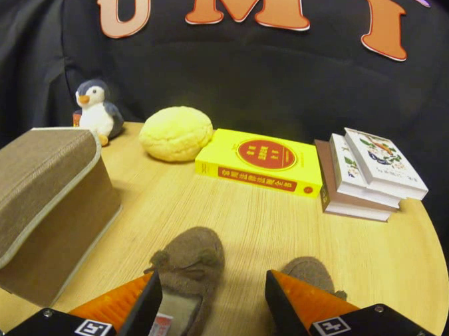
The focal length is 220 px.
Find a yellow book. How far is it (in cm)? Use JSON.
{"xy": [262, 163], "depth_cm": 45.3}
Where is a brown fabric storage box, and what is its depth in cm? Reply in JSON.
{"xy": [32, 208], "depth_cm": 18.8}
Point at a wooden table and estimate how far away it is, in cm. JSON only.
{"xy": [262, 232], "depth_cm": 35.0}
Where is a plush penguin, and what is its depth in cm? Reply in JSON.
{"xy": [96, 110], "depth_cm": 52.1}
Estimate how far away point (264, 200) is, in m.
0.41
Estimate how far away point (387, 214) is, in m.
0.34
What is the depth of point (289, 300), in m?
0.10
